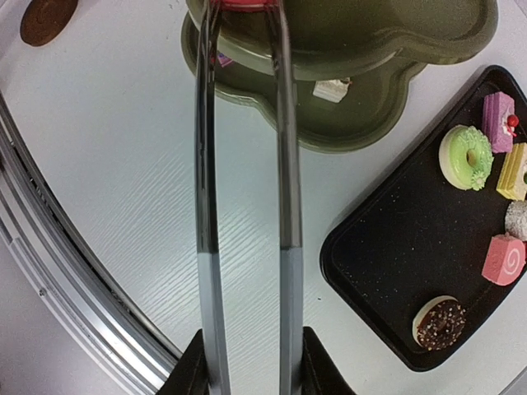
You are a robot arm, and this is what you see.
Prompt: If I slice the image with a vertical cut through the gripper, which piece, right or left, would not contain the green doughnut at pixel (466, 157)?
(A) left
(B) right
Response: (A) left

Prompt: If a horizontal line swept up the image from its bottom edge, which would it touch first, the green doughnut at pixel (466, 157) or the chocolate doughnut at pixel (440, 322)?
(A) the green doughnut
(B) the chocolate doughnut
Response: (B) the chocolate doughnut

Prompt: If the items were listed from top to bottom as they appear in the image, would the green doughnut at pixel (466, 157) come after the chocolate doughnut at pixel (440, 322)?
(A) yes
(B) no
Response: (B) no

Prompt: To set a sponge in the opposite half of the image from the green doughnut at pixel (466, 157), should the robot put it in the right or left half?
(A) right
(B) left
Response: (B) left

